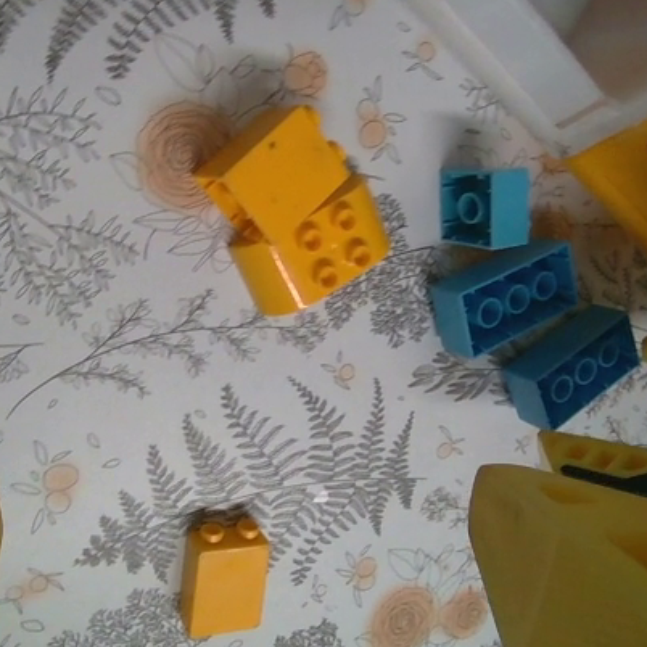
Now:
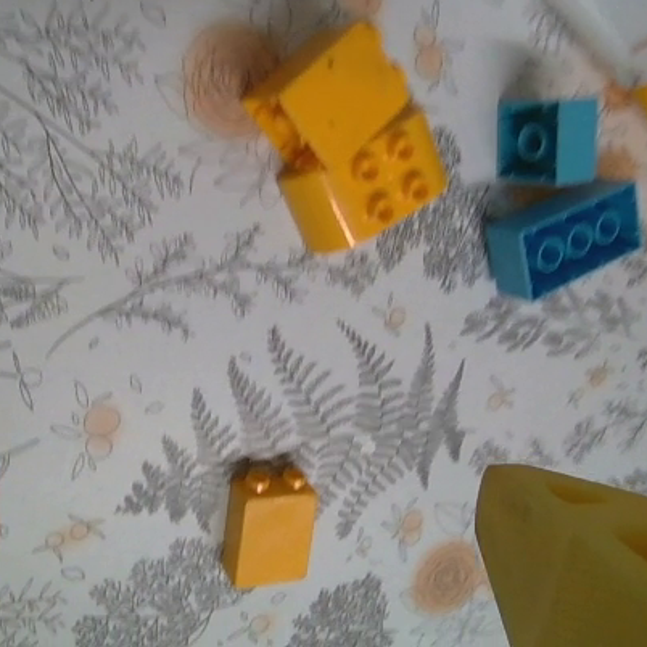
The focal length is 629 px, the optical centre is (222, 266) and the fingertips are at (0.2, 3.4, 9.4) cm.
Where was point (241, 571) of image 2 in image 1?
[196, 621]
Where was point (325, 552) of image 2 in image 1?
[280, 600]
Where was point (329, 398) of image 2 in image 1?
[282, 451]
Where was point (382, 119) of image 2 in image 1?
[321, 195]
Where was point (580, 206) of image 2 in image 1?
[516, 267]
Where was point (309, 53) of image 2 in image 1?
[254, 135]
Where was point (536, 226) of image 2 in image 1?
[475, 286]
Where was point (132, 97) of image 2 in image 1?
[89, 173]
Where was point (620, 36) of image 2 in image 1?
[544, 113]
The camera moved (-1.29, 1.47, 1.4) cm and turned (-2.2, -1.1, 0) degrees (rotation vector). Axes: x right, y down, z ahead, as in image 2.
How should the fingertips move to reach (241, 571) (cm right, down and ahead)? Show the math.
Match in image 1: (196, 621)
Lens distortion: small
Without the rotation = (196, 621) rotated by (2.2, 1.1, 0) degrees = (208, 590)
Parallax in x = 208 - 241 = -33 px
Pixels from centre = 208 - 222 = -14 px
Depth = (focal length · move right - pixels from centre · move ahead) / parallax = (629 · (-1.29) - (-14) · 1.4) / (-33) = (-811.41 - (-19.6)) / (-33) = -791.81 / (-33) = 24.0 cm
Right of the camera = (x - centre x) · depth / focal length = (241 - 222) · 24.0 / 629 = 0.7 cm
Down from the camera = (y - centre y) · depth / focal length = (571 - 266) · 24.0 / 629 = 11.6 cm
From the fingertips = (right, down, depth) - fingertips = (0.7, 11.6, 24.0) - (0.2, 3.4, 9.4) = (0.5, 8.2, 14.6) cm
Would the fingertips close on that exact spot? no
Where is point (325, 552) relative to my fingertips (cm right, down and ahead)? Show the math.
Match in image 1: (280, 600)
Lens distortion: small
Without the rotation = (280, 600) rotated by (2.2, 1.1, 0) degrees = (291, 570)
Parallax in x = 291 - 325 = -34 px
Pixels from centre = 291 - 222 = 69 px
Depth = (focal length · move right - pixels from centre · move ahead) / parallax = (629 · (-1.29) - 69 · 1.4) / (-34) = (-811.41 - 96.6) / (-34) = -908.01 / (-34) = 26.7 cm
Right of the camera = (x - centre x) · depth / focal length = (325 - 222) · 26.7 / 629 = 4.4 cm
Down from the camera = (y - centre y) · depth / focal length = (552 - 266) · 26.7 / 629 = 12.1 cm
From the fingertips = (right, down, depth) - fingertips = (4.4, 12.1, 26.7) - (0.2, 3.4, 9.4) = (4.2, 8.7, 17.3) cm
Would the fingertips close on that exact spot? no
